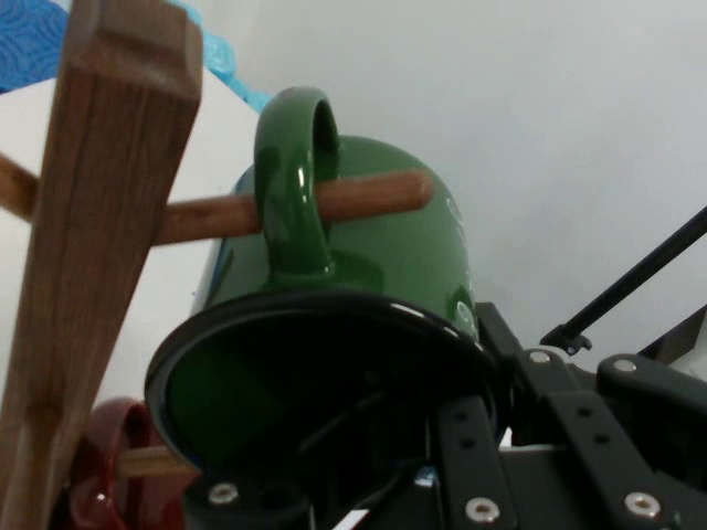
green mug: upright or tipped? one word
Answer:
tipped
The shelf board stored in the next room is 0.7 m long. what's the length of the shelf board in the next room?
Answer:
The shelf board is 0.7 m long.
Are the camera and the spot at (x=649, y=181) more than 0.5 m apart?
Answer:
yes
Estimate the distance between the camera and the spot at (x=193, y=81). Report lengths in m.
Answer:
Its depth is about 0.129 m.
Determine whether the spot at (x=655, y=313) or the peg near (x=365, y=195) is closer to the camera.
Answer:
The closer one is the peg near (x=365, y=195).
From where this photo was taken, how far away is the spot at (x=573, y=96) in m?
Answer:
The camera is 0.832 m from the spot at (x=573, y=96).
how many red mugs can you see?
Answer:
There is one red mug in view.
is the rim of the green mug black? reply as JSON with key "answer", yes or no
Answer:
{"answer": "yes"}
